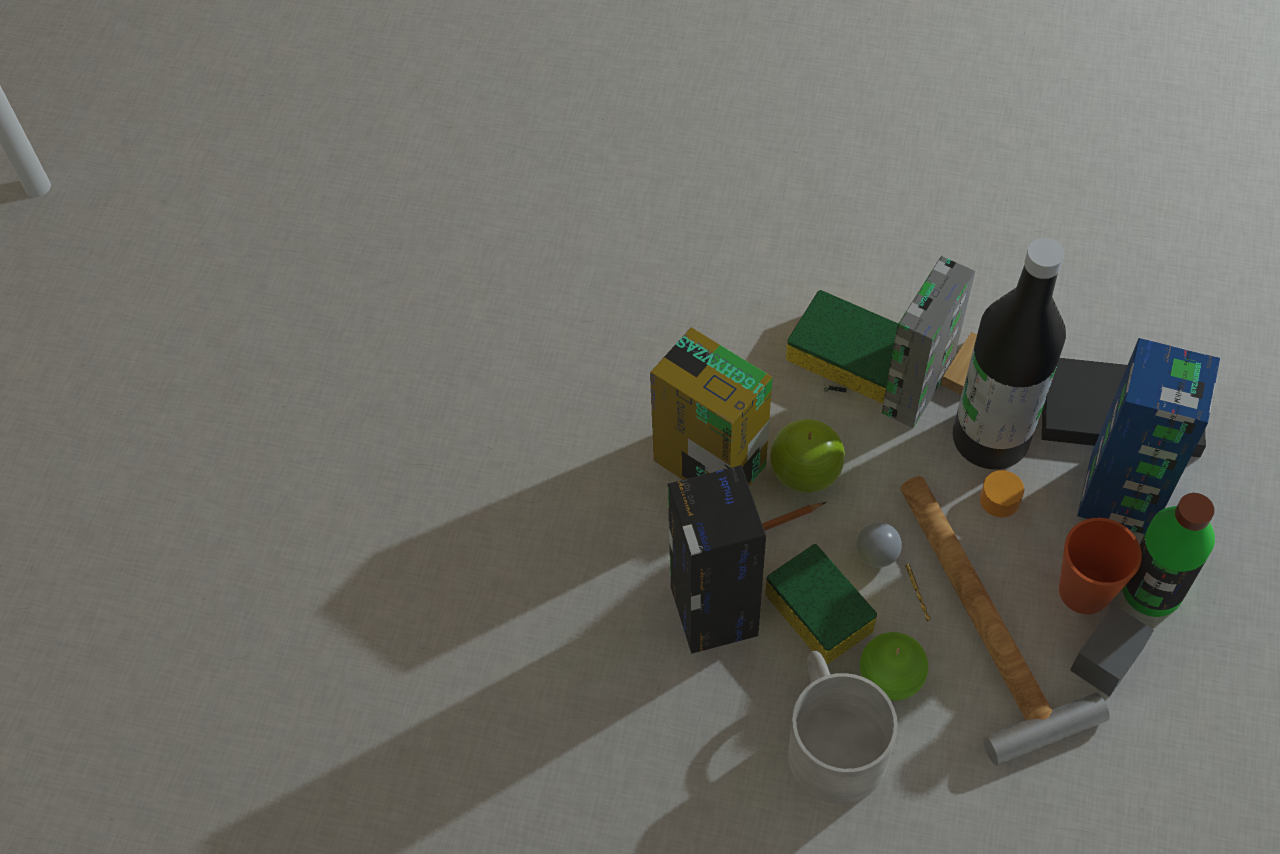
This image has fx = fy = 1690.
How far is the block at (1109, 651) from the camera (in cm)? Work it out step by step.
Real size ≈ 7.0 cm
Edges: (1088, 682), (1133, 618)
Size in the image = √((1133 - 1088)² + (682 - 618)²) = 78 px
Distance from the camera = focal length × real size / size in the image = 1690 × 7.0 / 78 = 151.7 cm
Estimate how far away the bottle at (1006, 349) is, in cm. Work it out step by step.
Real size ≈ 7.4 cm
Edges: (976, 339), (1056, 366)
Size in the image = √((1056 - 976)² + (366 - 339)²) = 84 px
Distance from the camera = focal length × real size / size in the image = 1690 × 7.4 / 84 = 148.9 cm
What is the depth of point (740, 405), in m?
1.50
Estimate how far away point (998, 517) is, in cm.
161.3
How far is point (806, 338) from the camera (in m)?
1.68
